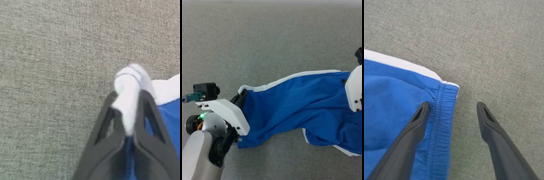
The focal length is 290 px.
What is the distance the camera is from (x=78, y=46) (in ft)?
0.554

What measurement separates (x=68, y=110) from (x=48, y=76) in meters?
0.021

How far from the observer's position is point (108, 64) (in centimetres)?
17.0

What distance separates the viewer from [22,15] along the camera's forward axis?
6.56 inches

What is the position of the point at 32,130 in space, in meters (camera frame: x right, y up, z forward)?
(-0.026, -0.019, 0.149)

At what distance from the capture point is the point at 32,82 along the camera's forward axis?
156 mm

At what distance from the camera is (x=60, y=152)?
0.489 feet

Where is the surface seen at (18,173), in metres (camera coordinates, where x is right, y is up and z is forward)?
(-0.031, -0.037, 0.143)

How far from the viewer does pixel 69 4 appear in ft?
0.581

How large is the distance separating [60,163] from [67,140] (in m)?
0.011

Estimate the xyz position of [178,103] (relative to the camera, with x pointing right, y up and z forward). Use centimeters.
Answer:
(5.2, -0.8, 16.8)

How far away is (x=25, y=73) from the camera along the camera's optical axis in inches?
6.15

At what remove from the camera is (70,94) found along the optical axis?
0.159 metres

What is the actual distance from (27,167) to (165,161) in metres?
0.086

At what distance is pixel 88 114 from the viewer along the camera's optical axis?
0.517ft
